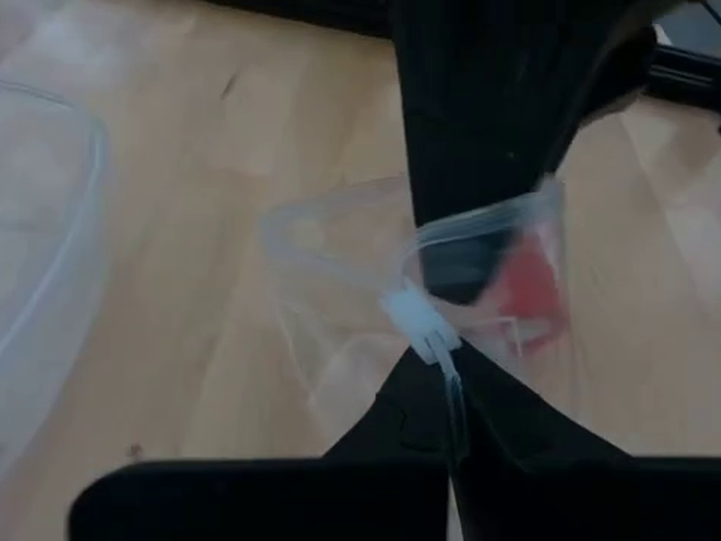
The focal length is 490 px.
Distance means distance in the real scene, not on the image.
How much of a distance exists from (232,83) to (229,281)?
16.9 cm

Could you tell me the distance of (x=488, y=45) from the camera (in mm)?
86

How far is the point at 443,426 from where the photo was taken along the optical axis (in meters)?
0.066

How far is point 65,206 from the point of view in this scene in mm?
248

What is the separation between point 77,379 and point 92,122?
0.164 m

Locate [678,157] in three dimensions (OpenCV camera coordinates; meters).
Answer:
(0.251, -0.090, 0.362)

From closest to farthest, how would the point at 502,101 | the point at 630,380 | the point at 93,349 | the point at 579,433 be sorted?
the point at 579,433
the point at 502,101
the point at 93,349
the point at 630,380

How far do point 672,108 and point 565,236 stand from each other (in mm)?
238

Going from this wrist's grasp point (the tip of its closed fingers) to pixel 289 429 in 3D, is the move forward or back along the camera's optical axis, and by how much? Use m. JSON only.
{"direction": "forward", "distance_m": 0.083}

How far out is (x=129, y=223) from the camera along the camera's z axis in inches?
9.71

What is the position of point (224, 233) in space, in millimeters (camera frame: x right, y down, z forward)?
(-67, -18, 250)

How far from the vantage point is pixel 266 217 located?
261mm

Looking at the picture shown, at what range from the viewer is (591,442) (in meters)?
0.059

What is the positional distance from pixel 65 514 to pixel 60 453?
21 millimetres

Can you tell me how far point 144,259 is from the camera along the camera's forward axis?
234 millimetres

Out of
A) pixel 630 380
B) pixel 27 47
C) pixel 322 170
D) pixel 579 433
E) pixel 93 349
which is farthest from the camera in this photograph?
pixel 27 47

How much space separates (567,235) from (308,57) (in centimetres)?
23.0

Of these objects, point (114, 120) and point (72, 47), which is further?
point (72, 47)

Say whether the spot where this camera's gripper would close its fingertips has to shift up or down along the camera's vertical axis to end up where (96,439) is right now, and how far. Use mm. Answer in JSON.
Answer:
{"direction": "down", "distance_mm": 41}

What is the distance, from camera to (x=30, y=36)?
1.101 feet

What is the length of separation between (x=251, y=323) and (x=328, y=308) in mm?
35

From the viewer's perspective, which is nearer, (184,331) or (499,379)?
(499,379)

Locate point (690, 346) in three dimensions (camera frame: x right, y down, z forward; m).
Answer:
(0.176, 0.040, 0.243)

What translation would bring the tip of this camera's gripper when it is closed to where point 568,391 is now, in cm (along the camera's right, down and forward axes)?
(7.7, 3.6, 10.8)

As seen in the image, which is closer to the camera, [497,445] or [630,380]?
[497,445]

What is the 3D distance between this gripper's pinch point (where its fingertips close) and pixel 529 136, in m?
0.051

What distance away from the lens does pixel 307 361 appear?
21.1 centimetres
